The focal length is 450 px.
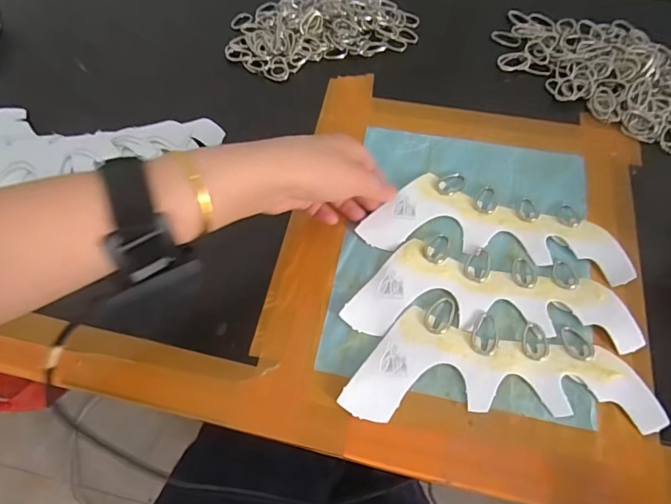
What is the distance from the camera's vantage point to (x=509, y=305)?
36.0 centimetres

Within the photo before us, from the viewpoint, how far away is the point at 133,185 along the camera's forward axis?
243 mm

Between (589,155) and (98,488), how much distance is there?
3.549 feet

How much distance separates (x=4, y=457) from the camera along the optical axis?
97.2 cm

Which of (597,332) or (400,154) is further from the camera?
(400,154)

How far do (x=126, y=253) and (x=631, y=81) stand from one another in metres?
0.490

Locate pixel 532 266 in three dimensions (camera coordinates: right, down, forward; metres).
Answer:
(0.164, 0.012, 0.375)

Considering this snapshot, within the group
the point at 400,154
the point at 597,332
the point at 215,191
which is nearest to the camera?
the point at 215,191

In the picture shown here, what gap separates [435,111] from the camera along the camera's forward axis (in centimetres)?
47.4

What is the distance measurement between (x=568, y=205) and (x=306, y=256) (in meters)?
0.239

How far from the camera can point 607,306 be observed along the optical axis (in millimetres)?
350

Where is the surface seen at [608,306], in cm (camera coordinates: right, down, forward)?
(21.2, 4.2, 35.0)

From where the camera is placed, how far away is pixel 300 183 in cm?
29.6

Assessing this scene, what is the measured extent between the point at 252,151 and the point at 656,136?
1.302 feet

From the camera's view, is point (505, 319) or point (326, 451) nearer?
point (326, 451)

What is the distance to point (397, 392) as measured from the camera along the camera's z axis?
0.325 m

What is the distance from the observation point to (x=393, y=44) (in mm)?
513

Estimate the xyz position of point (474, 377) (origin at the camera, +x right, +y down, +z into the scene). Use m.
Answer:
(0.102, 0.091, 0.330)

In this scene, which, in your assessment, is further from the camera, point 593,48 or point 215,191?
point 593,48

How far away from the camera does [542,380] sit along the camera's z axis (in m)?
0.330

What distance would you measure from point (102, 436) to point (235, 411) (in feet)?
2.821

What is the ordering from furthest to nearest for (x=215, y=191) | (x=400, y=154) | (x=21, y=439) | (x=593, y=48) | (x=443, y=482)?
(x=21, y=439) > (x=593, y=48) > (x=400, y=154) > (x=443, y=482) > (x=215, y=191)
